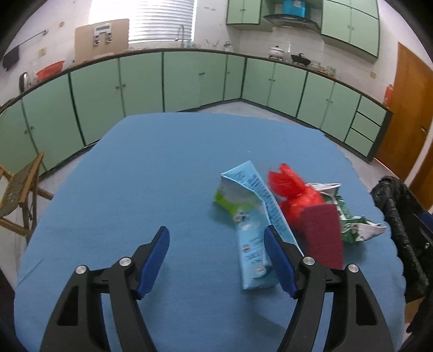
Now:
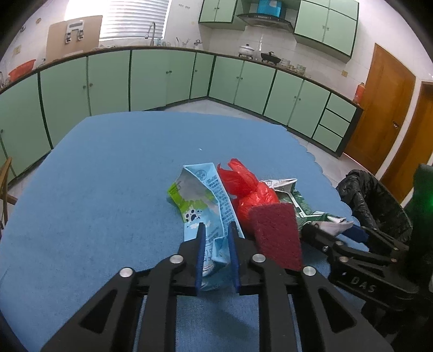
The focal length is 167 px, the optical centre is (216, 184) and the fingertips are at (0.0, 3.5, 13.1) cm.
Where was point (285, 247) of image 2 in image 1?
[330, 247]
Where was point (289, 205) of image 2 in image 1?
[334, 207]
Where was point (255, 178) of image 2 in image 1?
[303, 181]
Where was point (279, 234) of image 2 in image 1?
[326, 234]
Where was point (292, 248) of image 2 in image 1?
[337, 248]
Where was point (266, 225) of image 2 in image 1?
[315, 225]
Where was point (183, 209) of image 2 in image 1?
[232, 212]
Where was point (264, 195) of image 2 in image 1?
[312, 197]
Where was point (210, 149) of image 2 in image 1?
[251, 153]
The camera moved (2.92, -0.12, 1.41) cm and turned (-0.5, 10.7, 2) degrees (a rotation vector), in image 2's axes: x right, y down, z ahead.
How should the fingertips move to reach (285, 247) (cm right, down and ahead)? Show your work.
Match in image 1: (330, 247)
Lens distortion: too large to triangulate
Estimated depth ≈ 12.6 cm
Right of the camera ≈ 5.8 cm
Down from the camera ≈ 5.4 cm
Offset = (right, down, depth) - fingertips = (5.8, 5.4, 12.6) - (0.0, 3.5, 13.1) = (5.8, 1.9, -0.5) cm
Between the fingers? no
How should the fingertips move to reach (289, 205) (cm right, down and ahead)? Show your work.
Match in image 1: (334, 207)
Lens distortion: too large to triangulate
Estimated depth ≈ 14.2 cm
Right of the camera ≈ 6.7 cm
Down from the camera ≈ 1.9 cm
Offset = (right, down, depth) - fingertips = (6.7, 1.9, 14.2) - (0.0, 3.5, 13.1) = (6.7, -1.6, 1.1) cm
Between the fingers? no
